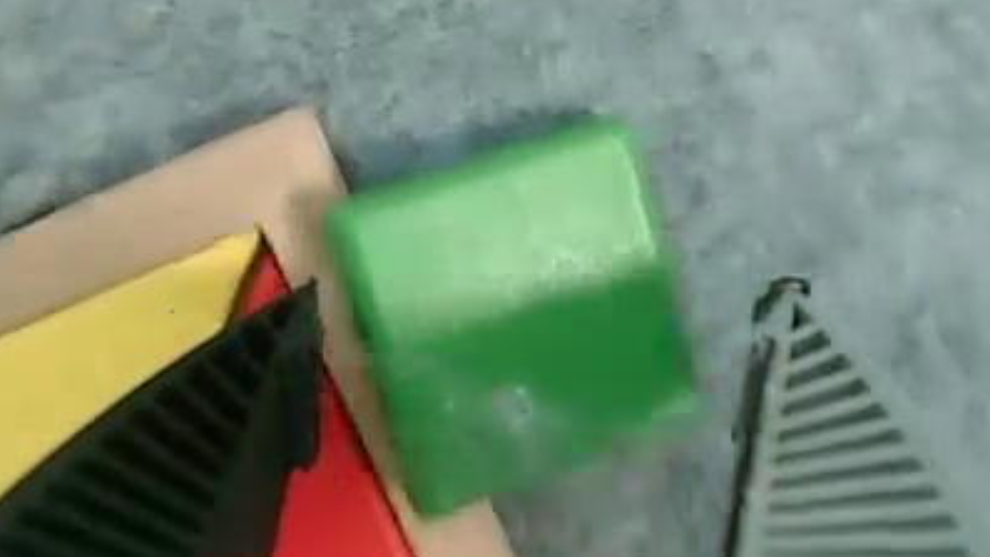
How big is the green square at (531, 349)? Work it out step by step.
Physical size ≈ 3.6 cm
Endpoints: (474, 160), (567, 467)
Size in pixels = √((567 - 474)² + (467 - 160)²) = 321 px
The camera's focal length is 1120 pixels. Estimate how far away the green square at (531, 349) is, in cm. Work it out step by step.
Depth = focal length · physical size / size in pixels = 1120 · 3.6 / 321 = 12.6 cm
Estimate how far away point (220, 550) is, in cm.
9.4
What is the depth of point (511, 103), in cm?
13.4
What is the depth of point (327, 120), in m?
0.14
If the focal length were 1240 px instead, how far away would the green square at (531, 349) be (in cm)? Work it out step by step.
Depth = focal length · physical size / size in pixels = 1240 · 3.6 / 321 = 13.9 cm
